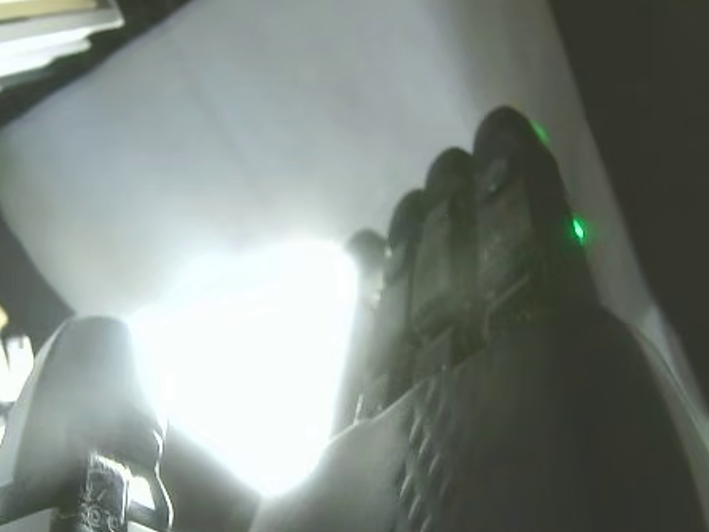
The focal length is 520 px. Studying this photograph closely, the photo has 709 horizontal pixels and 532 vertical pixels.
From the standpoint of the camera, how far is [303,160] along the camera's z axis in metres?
0.393

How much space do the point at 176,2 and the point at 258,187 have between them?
132 mm

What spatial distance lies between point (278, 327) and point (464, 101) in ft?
0.796

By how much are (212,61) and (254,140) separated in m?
0.058

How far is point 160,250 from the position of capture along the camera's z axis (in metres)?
0.474

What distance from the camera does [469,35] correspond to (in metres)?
0.341

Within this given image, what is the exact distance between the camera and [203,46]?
0.385 metres

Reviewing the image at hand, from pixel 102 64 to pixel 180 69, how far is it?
0.069m

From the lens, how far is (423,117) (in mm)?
357

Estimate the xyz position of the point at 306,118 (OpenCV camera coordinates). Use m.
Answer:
(-0.033, -0.102, 0.380)

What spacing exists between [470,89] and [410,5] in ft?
0.205

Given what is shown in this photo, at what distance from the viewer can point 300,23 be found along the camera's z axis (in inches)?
14.01

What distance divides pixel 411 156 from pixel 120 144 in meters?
0.240

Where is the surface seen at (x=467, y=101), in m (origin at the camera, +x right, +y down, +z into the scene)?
(0.074, -0.106, 0.353)

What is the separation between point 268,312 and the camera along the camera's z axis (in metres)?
0.464

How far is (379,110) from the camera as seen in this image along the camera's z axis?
36.3cm

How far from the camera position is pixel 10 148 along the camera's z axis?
0.483 meters

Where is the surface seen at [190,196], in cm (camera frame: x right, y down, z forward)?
(-13.3, -5.6, 43.9)
